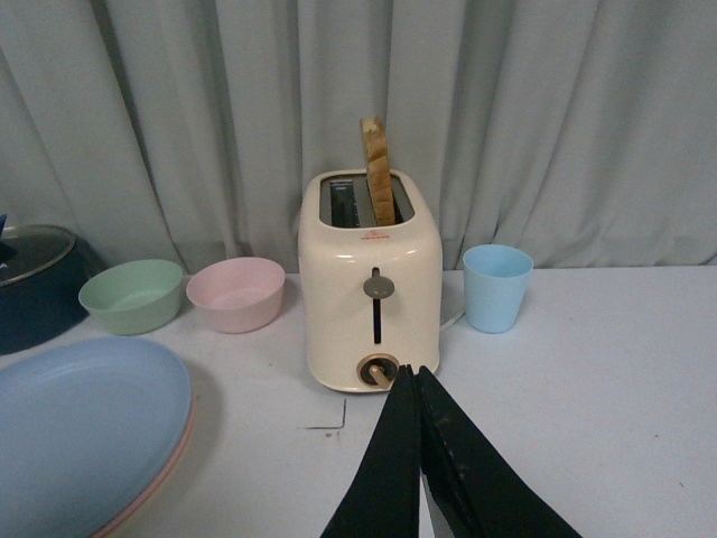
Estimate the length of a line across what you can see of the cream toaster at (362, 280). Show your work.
Real size ≈ 12.1 cm
Edges: (301, 284), (441, 276)
Size in pixels = √((441 - 301)² + (284 - 276)²) = 140 px
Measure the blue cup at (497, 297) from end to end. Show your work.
Real size ≈ 10.3 cm
Edges: (497, 244), (497, 332)
Size in pixels = 332 - 244 = 88 px
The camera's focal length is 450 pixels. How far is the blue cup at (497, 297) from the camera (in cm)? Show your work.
Distance = focal length · real size / size in pixels = 450 · 10.3 / 88 = 52.7 cm
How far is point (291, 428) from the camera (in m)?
0.402
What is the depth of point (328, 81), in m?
0.480
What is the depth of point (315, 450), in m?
0.380
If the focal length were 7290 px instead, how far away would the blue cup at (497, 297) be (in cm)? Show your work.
Distance = focal length · real size / size in pixels = 7290 · 10.3 / 88 = 853.3 cm
